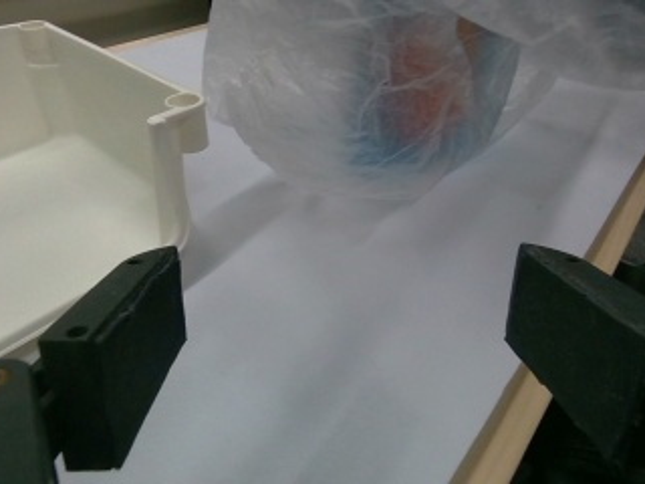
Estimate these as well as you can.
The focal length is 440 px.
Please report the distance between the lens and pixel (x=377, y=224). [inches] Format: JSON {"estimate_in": 10.8}
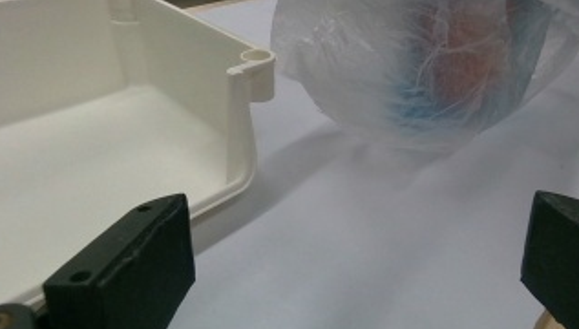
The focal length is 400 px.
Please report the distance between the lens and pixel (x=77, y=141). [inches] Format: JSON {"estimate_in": 11.7}
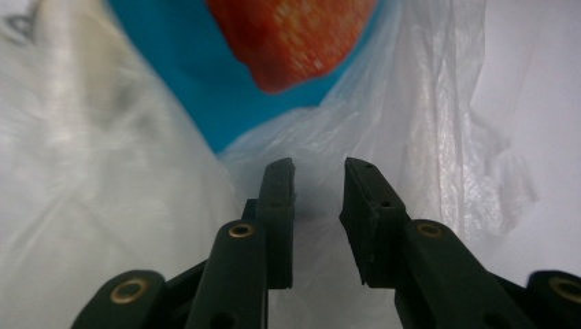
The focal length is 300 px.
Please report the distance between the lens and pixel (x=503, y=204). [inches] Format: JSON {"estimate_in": 4.6}
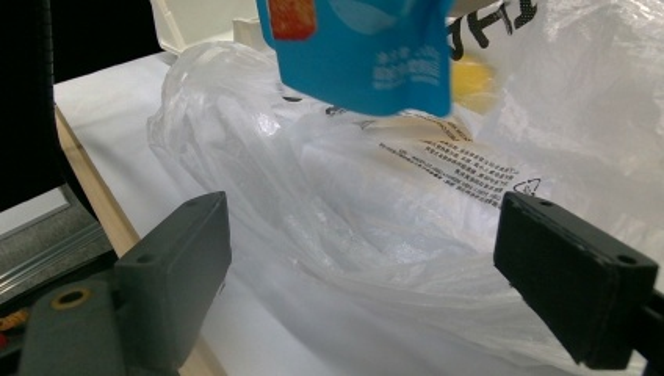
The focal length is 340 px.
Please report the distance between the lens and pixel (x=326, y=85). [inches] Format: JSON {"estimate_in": 6.7}
